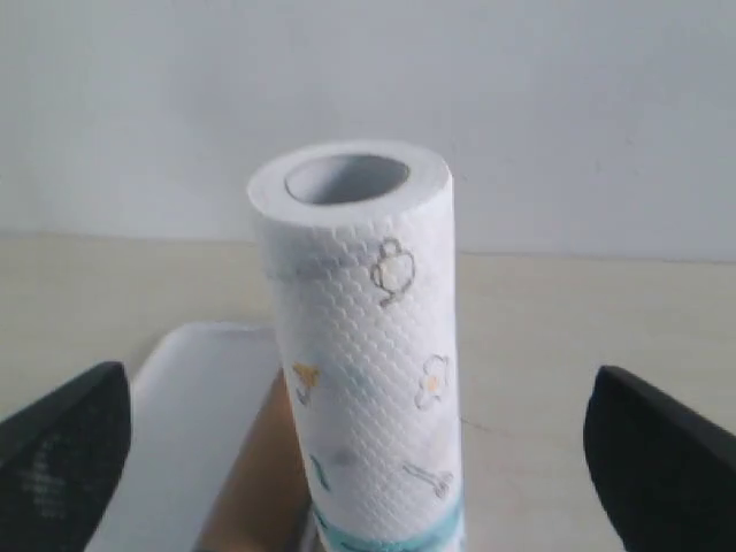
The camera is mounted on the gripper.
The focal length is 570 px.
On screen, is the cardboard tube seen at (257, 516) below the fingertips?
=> Yes.
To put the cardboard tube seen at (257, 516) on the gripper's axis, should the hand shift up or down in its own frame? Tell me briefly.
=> The gripper should go down.
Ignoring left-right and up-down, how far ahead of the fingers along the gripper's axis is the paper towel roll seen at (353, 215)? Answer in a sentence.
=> The gripper's remaining advance to be level with the paper towel roll seen at (353, 215) is 9 centimetres.
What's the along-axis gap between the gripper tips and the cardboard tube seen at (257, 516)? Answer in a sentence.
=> To be level with the cardboard tube seen at (257, 516), the gripper must still advance 16 centimetres.
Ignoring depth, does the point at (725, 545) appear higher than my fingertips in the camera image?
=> No.
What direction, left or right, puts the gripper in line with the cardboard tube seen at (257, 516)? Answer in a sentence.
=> Relative to the gripper, the cardboard tube seen at (257, 516) is on the left.
